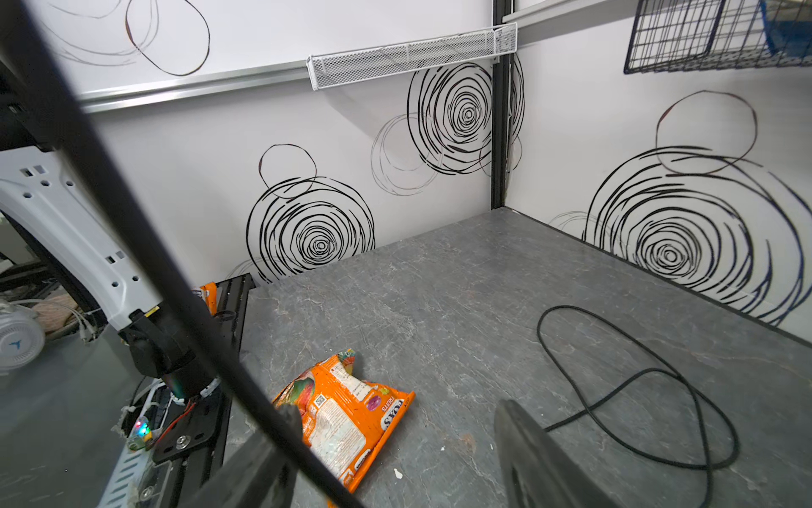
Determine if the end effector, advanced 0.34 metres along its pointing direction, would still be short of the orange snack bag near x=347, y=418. no
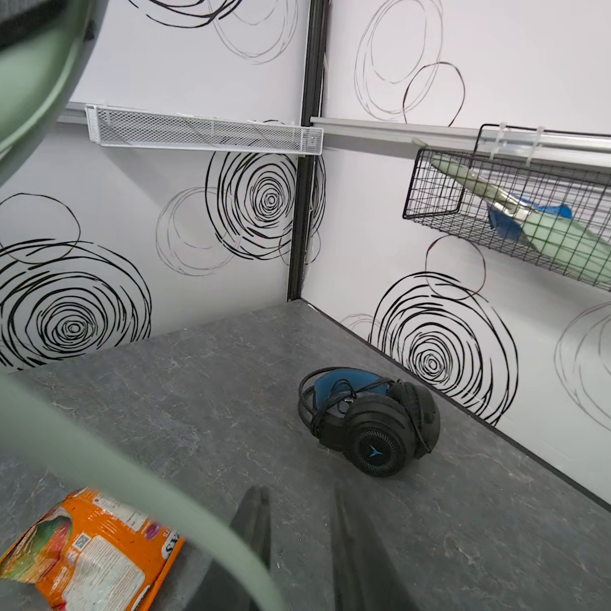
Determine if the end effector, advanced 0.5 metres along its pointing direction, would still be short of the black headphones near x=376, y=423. no
